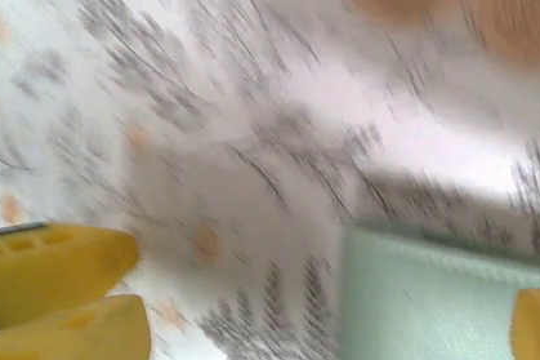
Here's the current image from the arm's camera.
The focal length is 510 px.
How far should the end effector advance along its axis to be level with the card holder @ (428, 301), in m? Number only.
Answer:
0.028
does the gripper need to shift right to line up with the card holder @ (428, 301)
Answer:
Yes
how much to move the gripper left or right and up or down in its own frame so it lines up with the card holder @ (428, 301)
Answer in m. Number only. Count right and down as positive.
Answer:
0.026, 0.025
